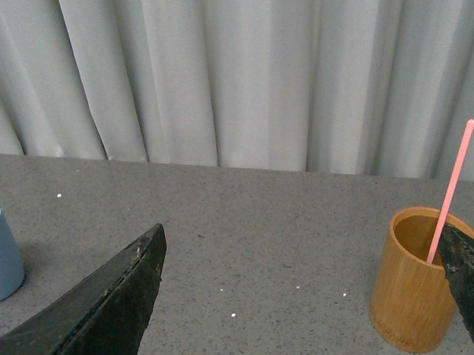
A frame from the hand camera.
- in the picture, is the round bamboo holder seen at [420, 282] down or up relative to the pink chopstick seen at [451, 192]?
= down
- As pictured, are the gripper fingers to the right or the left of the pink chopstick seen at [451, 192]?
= left
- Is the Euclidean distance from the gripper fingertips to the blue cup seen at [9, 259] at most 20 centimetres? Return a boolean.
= false
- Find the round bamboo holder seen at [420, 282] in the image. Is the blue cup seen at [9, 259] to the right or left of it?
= left
